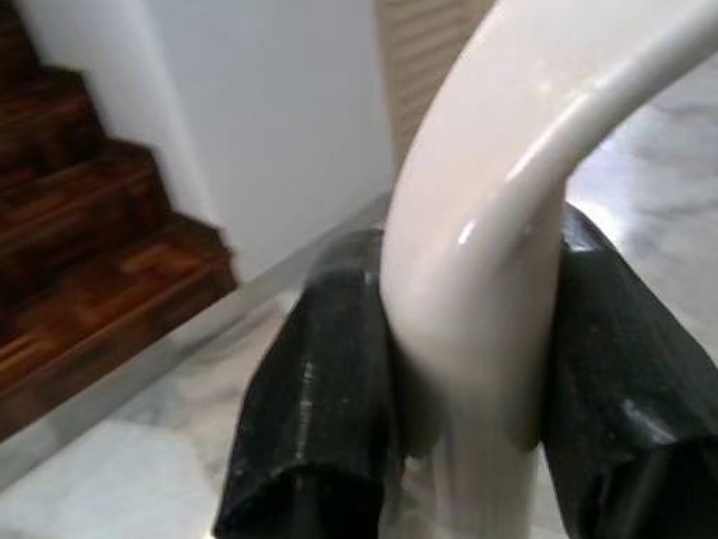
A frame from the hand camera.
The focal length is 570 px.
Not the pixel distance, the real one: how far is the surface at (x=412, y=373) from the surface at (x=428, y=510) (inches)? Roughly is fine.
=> 1 in
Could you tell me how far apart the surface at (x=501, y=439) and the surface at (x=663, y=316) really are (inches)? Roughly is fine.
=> 1 in
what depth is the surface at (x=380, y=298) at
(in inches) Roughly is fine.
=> 3 in
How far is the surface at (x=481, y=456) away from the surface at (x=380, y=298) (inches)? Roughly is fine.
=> 1 in
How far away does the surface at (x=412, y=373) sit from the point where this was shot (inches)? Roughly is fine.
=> 3 in
